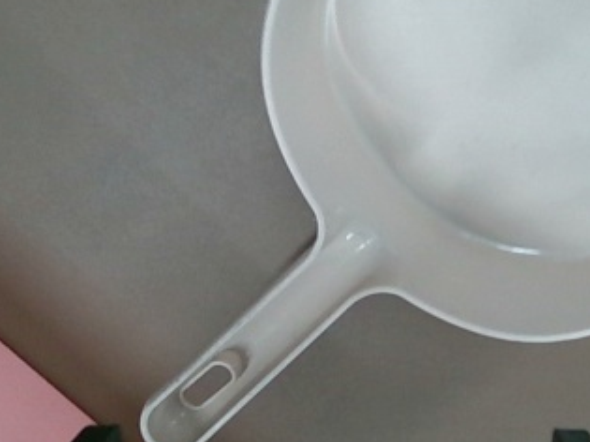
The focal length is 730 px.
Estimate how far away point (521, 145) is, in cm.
33.8
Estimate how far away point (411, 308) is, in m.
0.385
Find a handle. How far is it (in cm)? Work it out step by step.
Pixel: (191, 409)
Endpoints: (240, 318), (285, 366)
Span in pixels = √((285 - 240)² + (366 - 318)²) = 66 px
Real span ≈ 3.0 cm
Distance = focal length · real span / span in pixels = 730 · 3.0 / 66 = 33.2 cm
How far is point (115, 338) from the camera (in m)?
0.424
